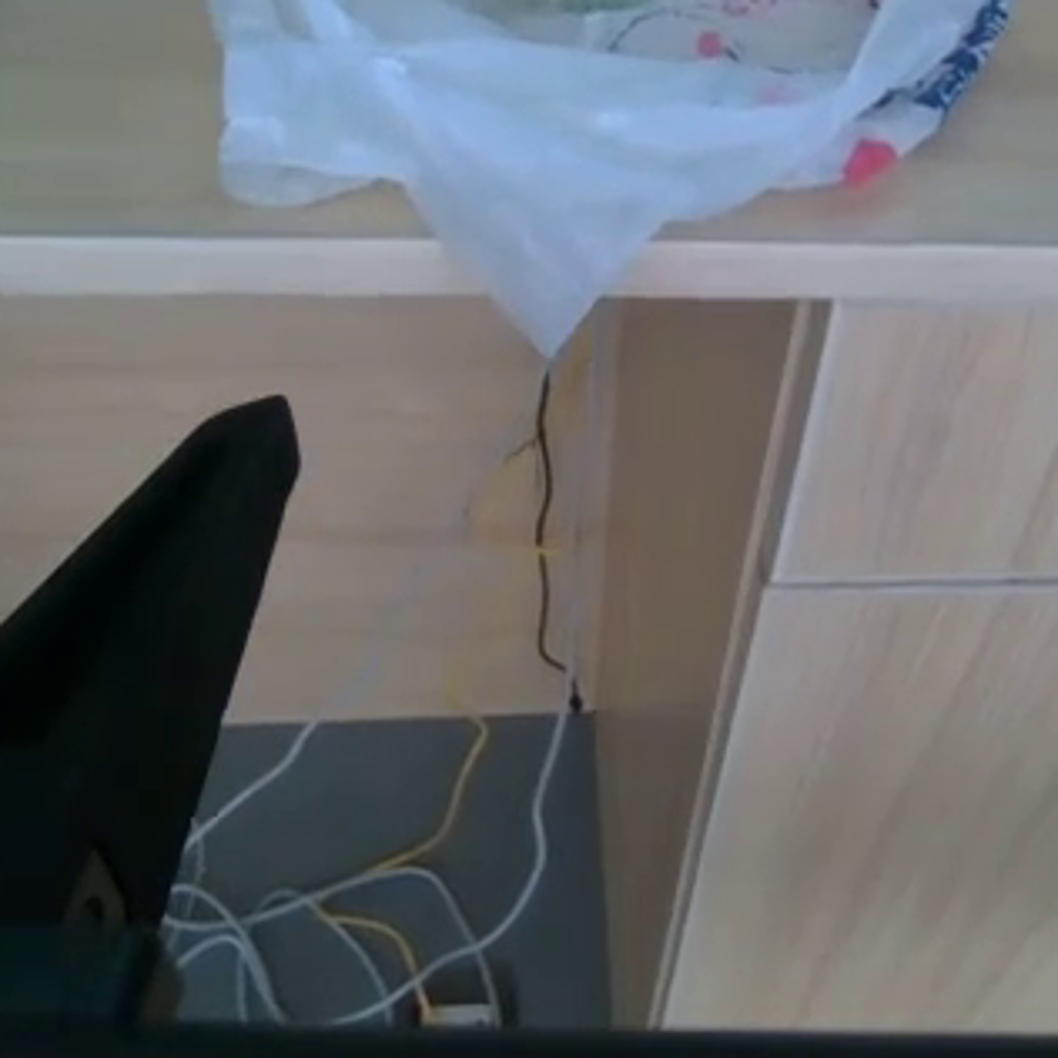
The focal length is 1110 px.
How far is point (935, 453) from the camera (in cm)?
38.2
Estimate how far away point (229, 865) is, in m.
1.15
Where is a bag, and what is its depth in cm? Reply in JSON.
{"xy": [567, 132], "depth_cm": 27.5}
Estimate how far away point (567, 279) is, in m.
0.28
